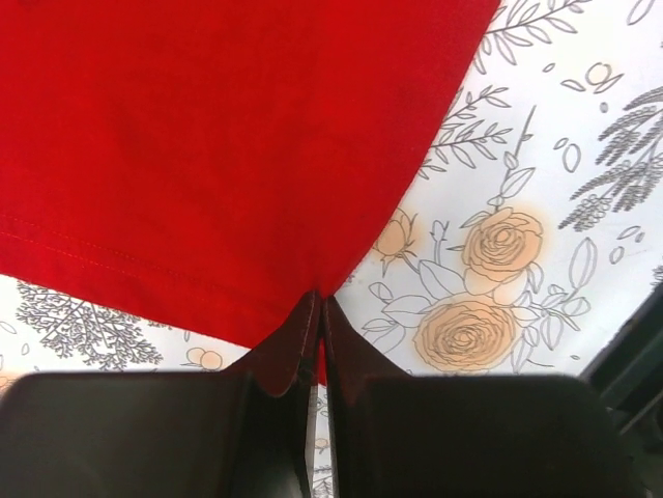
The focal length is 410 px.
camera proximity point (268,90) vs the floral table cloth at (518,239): Point (268,90).
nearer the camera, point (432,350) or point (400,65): Point (400,65).
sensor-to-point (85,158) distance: 0.126 meters.
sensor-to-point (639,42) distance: 0.107 meters.
